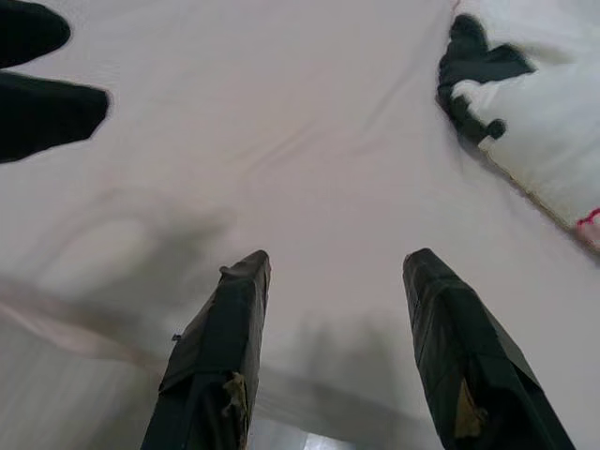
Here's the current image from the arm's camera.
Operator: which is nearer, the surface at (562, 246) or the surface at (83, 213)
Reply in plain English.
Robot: The surface at (562, 246), by the look of it.
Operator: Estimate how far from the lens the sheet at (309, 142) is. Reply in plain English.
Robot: Around 39.9 cm.
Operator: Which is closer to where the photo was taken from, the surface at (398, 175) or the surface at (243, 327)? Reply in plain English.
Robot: Going with the surface at (243, 327).
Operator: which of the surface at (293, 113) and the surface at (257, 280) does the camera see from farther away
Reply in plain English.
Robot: I'd go with the surface at (293, 113).
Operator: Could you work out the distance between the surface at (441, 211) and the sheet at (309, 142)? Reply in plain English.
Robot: That's roughly 15.0 cm.
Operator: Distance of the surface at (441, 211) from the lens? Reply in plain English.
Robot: I'd estimate 34.4 cm.
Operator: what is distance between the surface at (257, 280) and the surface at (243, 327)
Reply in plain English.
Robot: It comes to 1.8 cm.
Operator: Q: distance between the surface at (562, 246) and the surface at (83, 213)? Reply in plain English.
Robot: It comes to 44.4 cm.
